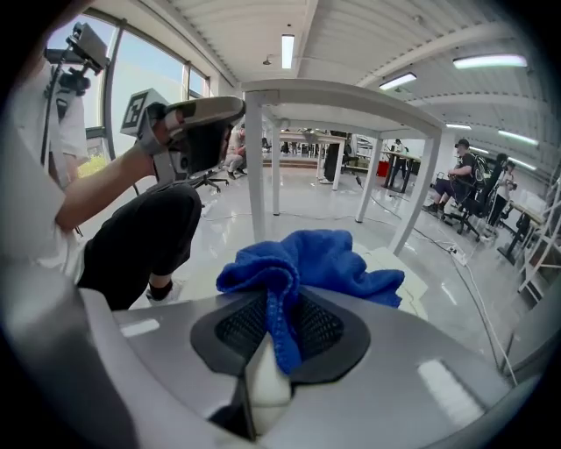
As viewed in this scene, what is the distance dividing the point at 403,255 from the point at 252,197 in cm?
99.4

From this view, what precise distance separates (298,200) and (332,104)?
44.49 inches

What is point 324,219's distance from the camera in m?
1.088

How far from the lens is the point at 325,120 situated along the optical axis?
704mm

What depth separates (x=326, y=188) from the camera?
1899 millimetres

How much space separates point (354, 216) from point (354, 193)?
2.699 feet

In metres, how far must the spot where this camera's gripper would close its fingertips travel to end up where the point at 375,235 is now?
1.064

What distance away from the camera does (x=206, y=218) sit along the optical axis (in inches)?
41.53

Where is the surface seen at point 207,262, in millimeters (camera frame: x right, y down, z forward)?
(-420, 228, 650)

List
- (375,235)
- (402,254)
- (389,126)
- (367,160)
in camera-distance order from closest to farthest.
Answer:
(389,126) < (402,254) < (375,235) < (367,160)

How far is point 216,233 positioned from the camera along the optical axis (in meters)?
0.882

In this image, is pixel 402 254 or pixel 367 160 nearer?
pixel 402 254

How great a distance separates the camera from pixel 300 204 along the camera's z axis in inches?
52.98

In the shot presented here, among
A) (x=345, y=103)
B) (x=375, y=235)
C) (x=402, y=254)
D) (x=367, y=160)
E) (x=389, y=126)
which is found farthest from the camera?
(x=367, y=160)

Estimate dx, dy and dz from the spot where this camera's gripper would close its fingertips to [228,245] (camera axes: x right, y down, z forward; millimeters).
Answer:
(-341, 97, 680)

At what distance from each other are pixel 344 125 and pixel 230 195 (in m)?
1.396

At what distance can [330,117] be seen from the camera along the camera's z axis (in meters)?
0.597

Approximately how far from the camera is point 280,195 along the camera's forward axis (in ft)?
5.166

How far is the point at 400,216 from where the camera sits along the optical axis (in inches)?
47.06

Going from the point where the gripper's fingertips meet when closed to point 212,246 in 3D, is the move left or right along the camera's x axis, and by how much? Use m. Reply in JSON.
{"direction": "left", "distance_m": 0.439}

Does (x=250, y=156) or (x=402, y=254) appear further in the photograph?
(x=402, y=254)

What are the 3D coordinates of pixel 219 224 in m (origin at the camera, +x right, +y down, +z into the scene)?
(-0.511, 0.024, 0.990)

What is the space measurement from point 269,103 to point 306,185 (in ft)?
5.576

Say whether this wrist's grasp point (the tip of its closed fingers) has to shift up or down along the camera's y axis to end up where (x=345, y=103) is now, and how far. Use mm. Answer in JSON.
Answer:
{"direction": "up", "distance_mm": 431}

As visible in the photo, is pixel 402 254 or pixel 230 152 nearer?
pixel 402 254

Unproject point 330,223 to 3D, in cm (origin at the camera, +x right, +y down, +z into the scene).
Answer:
(37.2, 1.7, 104.3)

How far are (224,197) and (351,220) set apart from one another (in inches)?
54.01
